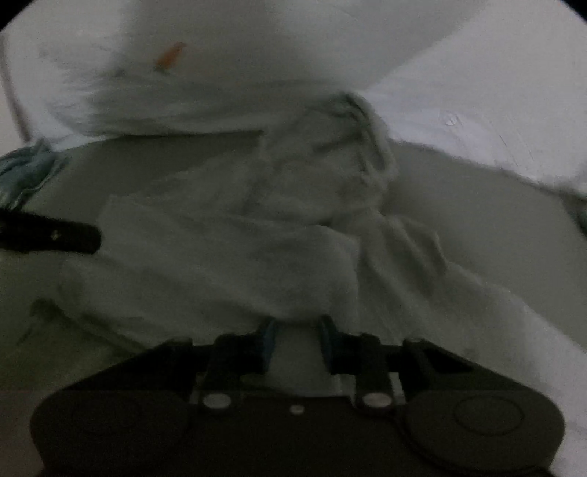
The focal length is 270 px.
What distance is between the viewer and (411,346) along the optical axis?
0.085 m

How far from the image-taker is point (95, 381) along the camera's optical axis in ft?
0.171

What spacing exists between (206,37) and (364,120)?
278 millimetres

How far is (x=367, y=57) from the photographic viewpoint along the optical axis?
0.289 meters

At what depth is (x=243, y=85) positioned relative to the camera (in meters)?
0.346

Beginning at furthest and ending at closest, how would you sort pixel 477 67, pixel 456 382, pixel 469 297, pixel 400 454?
pixel 477 67, pixel 469 297, pixel 456 382, pixel 400 454

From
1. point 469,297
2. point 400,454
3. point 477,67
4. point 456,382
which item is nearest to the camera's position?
point 400,454

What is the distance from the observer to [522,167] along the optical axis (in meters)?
0.306

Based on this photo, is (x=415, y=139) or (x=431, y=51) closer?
(x=431, y=51)

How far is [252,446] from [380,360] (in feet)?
0.166

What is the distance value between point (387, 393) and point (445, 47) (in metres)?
0.406

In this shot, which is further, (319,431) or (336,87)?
(336,87)

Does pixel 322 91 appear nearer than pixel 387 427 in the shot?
No

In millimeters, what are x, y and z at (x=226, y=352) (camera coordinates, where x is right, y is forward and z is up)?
(-24, 83, -32)

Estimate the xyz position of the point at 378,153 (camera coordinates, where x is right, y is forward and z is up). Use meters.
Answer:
(0.106, 0.340, 0.135)

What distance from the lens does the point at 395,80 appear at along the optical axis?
0.997ft

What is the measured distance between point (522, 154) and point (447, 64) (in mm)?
181

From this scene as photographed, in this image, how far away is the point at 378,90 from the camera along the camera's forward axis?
32.2 centimetres

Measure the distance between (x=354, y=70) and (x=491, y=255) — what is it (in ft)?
0.962

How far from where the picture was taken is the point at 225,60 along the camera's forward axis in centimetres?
32.1

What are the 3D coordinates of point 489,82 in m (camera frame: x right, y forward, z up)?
(0.267, 0.255, 0.242)

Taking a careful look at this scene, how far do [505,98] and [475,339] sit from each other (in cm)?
34.8

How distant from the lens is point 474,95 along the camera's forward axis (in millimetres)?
277
